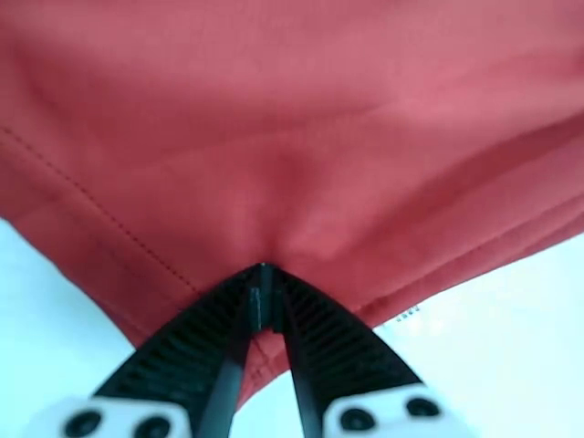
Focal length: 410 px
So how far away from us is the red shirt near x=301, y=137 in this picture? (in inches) 4.4
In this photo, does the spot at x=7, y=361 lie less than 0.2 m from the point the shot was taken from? Yes
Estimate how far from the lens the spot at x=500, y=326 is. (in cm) 13.4
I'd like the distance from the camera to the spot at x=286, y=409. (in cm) 14.8
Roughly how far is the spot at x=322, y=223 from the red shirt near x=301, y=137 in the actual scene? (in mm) 26
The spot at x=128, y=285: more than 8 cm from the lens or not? Yes
